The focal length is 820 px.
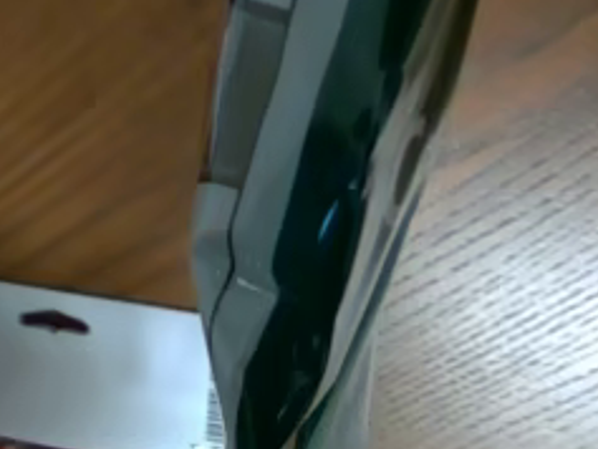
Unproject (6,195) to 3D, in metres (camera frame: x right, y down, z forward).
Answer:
(-0.107, -0.011, 0.292)

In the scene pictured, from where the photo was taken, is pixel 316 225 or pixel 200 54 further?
pixel 200 54

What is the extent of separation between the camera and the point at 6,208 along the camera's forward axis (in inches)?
11.56

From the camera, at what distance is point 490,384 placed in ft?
0.949

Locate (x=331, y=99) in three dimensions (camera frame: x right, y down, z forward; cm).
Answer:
(0.3, -1.4, 9.2)

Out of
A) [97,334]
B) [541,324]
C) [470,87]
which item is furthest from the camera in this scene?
[97,334]

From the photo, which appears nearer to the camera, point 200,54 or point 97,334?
point 200,54

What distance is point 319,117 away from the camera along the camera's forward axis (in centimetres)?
9.2

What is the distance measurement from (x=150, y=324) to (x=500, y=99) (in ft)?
0.479

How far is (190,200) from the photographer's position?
27.9 cm

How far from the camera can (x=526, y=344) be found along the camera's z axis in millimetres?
281

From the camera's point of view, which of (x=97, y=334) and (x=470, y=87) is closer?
(x=470, y=87)

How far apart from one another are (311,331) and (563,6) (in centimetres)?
17.8

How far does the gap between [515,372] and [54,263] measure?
170 millimetres

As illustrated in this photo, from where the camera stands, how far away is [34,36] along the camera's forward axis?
26.6 cm

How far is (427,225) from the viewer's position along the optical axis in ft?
0.884

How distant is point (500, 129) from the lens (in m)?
0.253

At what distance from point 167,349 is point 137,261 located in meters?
0.036

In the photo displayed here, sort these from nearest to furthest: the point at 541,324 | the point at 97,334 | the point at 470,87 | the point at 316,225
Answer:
the point at 316,225, the point at 470,87, the point at 541,324, the point at 97,334

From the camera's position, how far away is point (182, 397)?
0.306m

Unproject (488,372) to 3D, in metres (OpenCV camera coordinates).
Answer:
(0.065, 0.051, 0.288)

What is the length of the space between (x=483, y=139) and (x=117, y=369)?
15.8 centimetres
